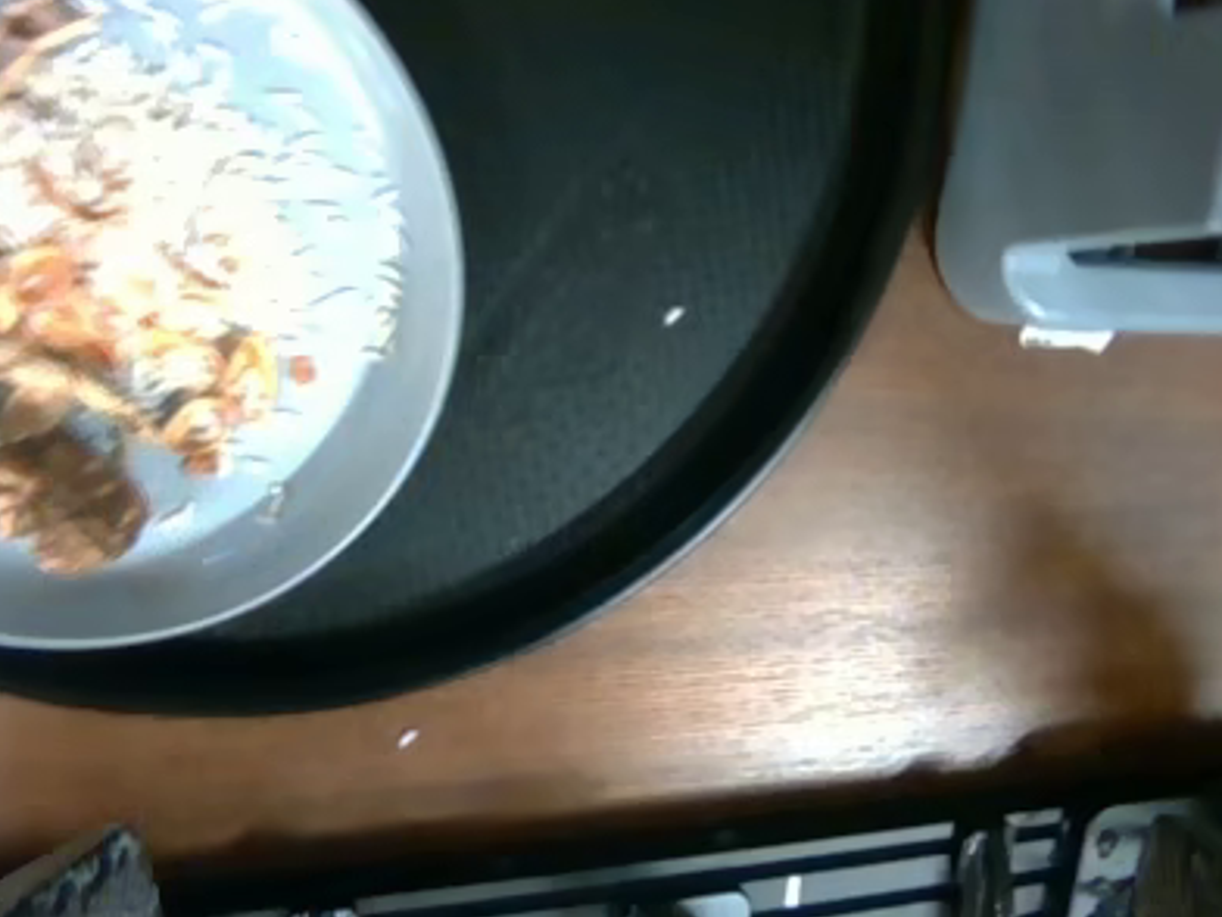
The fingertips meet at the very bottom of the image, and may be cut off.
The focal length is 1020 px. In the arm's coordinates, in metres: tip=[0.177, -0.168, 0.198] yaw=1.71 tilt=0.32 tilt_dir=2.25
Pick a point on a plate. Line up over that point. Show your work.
Plate: pixel (238, 38)
Going straight down, the gripper lands at: (452, 432)
Error right in the picture ≈ -0.046 m
Error up in the picture ≈ 0.098 m
Picture right, in the arm's axes = (cos(yaw), sin(yaw)) = (cos(1.71), sin(1.71)) = (-0.139, 0.990)
Picture up, in the arm's axes = (-sin(yaw), cos(yaw)) = (-0.990, -0.139)
Move = error right × picture right + error up × picture up = -0.046 × (-0.139, 0.990) + 0.098 × (-0.990, -0.139) = (-0.091, -0.059) m
Goal = tip + move = (0.177, -0.168) + (-0.091, -0.059) = (0.086, -0.227) m
Length of the move = √((-0.091)² + (-0.059)²) = 0.108 m
Lined up to begin with (within 0.02 m)? 0.108 ≥ 0.02, so no
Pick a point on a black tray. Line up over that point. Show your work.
Black tray: pixel (684, 101)
Going straight down, the gripper lands at: (452, 432)
Error right in the picture ≈ 0.066 m
Error up in the picture ≈ 0.089 m
Picture right, in the arm's axes = (cos(yaw), sin(yaw)) = (cos(1.71), sin(1.71)) = (-0.139, 0.990)
Picture up, in the arm's axes = (-sin(yaw), cos(yaw)) = (-0.990, -0.139)
Move = error right × picture right + error up × picture up = 0.066 × (-0.139, 0.990) + 0.089 × (-0.990, -0.139) = (-0.097, 0.053) m
Goal = tip + move = (0.177, -0.168) + (-0.097, 0.053) = (0.080, -0.115) m
Length of the move = √((-0.097)² + 0.053²) = 0.111 m
Lined up to begin with (within 0.02 m)? 0.111 ≥ 0.02, so no
